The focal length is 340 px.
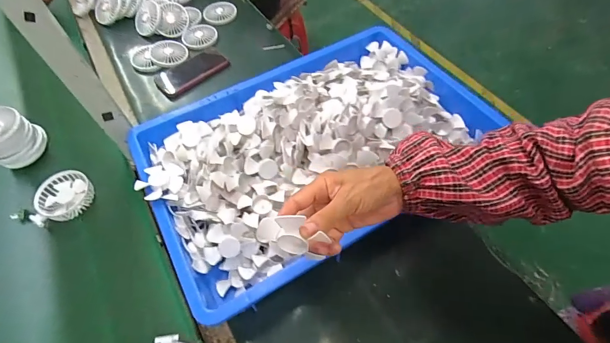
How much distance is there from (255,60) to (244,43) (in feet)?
0.21

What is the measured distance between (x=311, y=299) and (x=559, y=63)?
1.77 metres

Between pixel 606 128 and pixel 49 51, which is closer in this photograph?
pixel 606 128

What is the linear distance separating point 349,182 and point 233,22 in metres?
0.70

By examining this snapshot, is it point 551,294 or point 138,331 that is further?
point 551,294

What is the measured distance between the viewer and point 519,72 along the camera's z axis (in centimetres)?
166.2

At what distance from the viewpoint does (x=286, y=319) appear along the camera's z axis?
48.7cm

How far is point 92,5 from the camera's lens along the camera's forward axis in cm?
93.0

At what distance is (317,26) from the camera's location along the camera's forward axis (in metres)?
2.16

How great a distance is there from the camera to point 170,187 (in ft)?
1.72

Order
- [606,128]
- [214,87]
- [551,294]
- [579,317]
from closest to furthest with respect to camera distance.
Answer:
[606,128] < [579,317] < [214,87] < [551,294]

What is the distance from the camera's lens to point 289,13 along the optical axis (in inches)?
52.18

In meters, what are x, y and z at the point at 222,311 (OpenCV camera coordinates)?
(-0.103, 0.175, 0.428)

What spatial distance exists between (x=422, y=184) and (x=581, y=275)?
116.0 cm

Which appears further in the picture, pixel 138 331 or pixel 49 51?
pixel 138 331

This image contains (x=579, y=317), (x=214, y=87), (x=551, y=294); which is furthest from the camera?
(x=551, y=294)

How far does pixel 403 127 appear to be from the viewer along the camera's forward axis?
0.56 metres

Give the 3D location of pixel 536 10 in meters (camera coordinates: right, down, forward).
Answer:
(1.114, -0.777, 1.661)

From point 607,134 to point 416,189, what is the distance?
167 millimetres

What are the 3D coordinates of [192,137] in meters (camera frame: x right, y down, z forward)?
(-0.195, -0.059, 0.596)

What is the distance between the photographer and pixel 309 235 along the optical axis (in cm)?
32.8

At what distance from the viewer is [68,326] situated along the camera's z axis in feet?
1.66

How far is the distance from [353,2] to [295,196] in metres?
2.01
